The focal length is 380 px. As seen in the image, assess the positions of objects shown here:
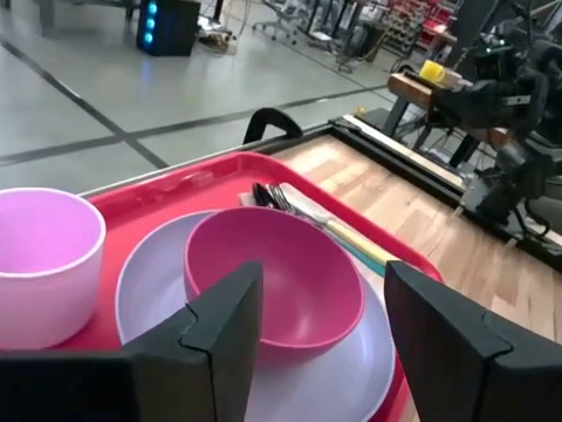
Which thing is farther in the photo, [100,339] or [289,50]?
[289,50]

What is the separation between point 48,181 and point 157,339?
187.0 centimetres

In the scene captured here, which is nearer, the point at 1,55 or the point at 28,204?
the point at 28,204

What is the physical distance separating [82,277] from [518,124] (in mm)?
552

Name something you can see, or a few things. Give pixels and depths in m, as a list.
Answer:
- bowl (281, 276): 0.362 m

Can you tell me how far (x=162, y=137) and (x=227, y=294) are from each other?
2.300 meters

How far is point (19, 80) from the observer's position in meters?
2.223

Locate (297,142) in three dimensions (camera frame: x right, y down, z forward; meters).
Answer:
(0.033, -0.128, 0.713)

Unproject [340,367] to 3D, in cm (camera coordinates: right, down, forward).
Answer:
(5.4, 14.1, 33.8)

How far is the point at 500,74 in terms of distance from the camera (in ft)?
1.754

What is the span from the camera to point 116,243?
384 mm

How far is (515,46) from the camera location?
1.733 feet

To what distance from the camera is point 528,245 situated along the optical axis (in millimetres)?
667

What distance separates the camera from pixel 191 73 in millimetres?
3180

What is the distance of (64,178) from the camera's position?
1.697 meters

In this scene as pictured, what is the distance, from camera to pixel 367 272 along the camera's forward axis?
461mm

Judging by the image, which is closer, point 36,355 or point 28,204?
point 36,355

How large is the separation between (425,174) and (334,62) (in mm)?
4771
